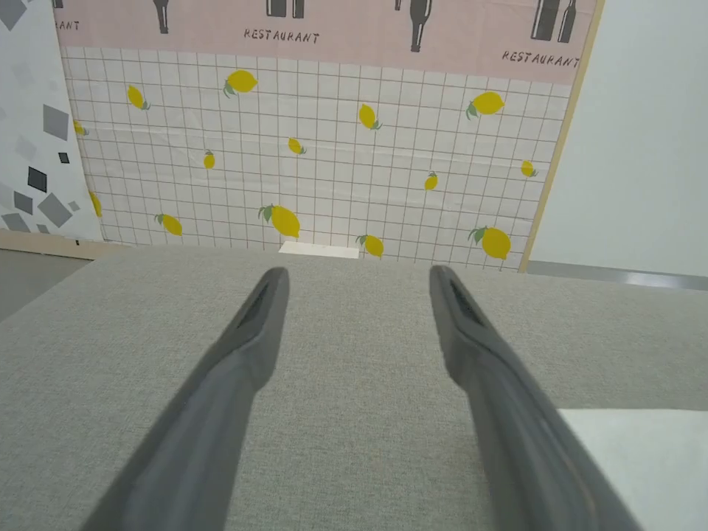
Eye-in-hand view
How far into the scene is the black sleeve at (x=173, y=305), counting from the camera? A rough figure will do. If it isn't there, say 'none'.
none

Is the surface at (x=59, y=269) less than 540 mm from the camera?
no

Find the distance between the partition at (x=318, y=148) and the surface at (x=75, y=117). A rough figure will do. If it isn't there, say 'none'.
671 mm

